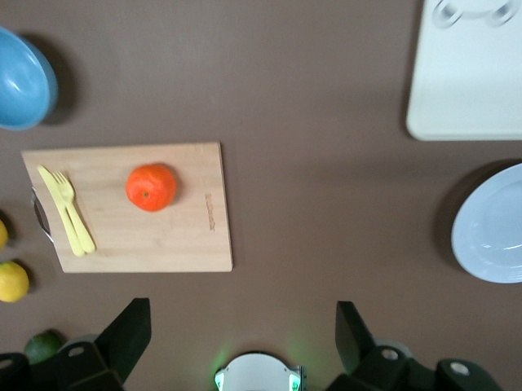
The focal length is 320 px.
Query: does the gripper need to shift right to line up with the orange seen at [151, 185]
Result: nope
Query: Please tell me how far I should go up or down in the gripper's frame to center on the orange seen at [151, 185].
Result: up by 5.6 cm
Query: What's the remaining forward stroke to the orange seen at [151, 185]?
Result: 30.7 cm
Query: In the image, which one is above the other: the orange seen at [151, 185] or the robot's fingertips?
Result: the orange seen at [151, 185]
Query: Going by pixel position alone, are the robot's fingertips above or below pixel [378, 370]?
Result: above
